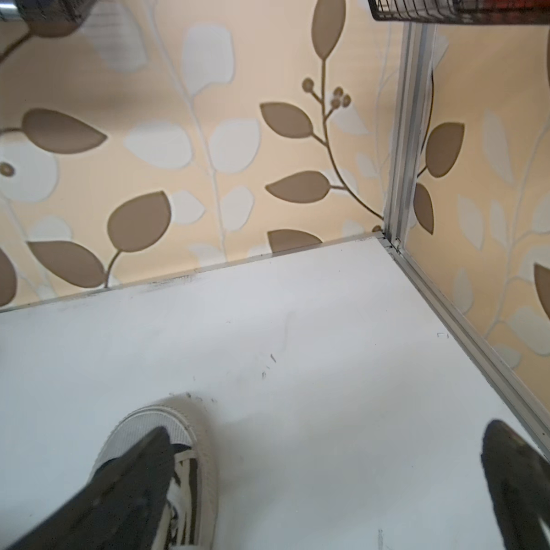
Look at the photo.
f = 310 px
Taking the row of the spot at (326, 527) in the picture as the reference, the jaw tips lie above it.
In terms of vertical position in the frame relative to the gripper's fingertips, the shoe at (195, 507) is further down.
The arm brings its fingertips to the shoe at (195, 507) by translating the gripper 99mm left, 181mm down and 79mm forward.
